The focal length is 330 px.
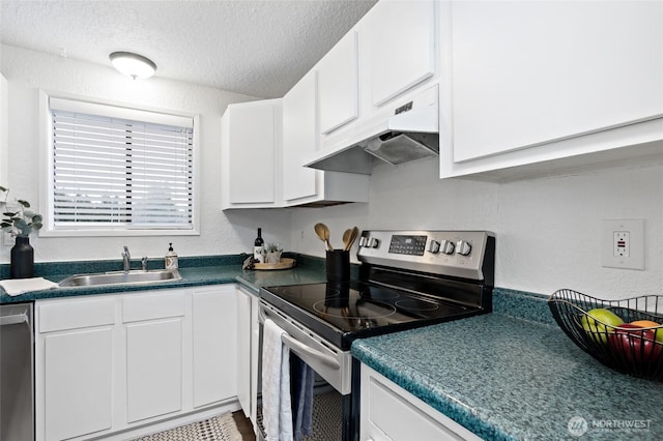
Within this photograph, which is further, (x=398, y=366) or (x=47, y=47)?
(x=47, y=47)

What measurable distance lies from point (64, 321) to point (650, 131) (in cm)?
229

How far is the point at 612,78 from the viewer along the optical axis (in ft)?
2.10

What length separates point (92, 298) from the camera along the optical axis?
1.70m

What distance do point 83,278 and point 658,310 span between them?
8.95 feet

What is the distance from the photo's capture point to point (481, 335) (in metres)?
0.95

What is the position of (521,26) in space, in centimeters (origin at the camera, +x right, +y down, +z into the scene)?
(46, -47, 80)

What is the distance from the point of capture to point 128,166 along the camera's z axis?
239 cm

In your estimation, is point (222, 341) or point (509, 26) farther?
point (222, 341)

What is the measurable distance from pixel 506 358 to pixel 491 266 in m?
0.51

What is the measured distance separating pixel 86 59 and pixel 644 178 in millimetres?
2952

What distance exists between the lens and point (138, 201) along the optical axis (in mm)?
2420

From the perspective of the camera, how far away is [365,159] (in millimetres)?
1794

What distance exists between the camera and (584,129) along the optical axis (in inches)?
26.7

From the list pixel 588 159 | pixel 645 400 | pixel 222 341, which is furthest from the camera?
pixel 222 341

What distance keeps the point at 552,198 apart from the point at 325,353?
88 centimetres

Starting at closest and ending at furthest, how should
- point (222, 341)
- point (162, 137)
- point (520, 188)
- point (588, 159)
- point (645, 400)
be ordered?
point (645, 400)
point (588, 159)
point (520, 188)
point (222, 341)
point (162, 137)

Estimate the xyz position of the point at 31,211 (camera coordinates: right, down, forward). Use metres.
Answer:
(-1.86, -0.05, 2.03)

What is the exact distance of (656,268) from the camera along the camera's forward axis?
2.77ft

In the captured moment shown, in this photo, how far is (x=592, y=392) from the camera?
63cm

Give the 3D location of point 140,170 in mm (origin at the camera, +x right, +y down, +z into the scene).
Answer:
(-1424, -374, 2436)

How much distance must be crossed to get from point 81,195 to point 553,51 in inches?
106

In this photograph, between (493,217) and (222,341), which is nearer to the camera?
(493,217)
